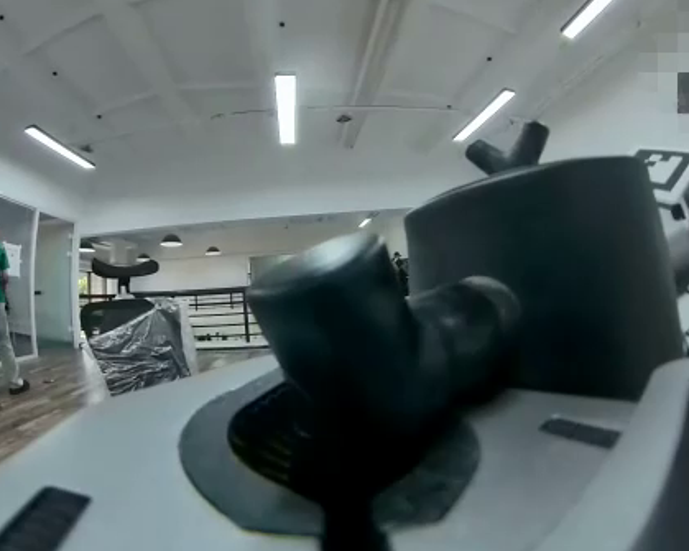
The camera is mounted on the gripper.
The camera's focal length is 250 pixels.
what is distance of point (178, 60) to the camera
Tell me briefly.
Looking through the camera, point (178, 60) is about 1.9 m away.

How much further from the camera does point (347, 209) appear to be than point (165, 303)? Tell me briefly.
The extra depth of point (347, 209) over point (165, 303) is 3.0 m.

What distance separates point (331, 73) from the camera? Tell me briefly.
The distance from the camera to point (331, 73) is 2.5 m.

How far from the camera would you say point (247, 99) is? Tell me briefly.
In camera coordinates, point (247, 99) has a depth of 2.8 m.

